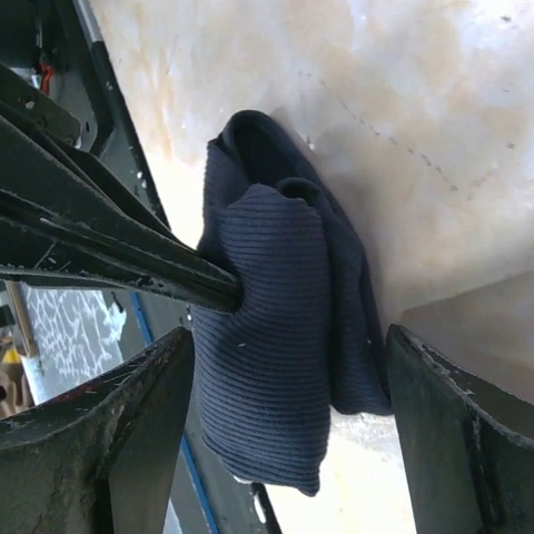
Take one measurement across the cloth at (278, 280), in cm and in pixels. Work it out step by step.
Physical span ≈ 12.7 cm
Endpoints: (259, 113), (304, 492)
Span in pixels = √((304 − 259)² + (492 − 113)²) = 382 px
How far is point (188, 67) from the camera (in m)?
0.205
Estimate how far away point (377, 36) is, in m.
0.131
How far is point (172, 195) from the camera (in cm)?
24.2
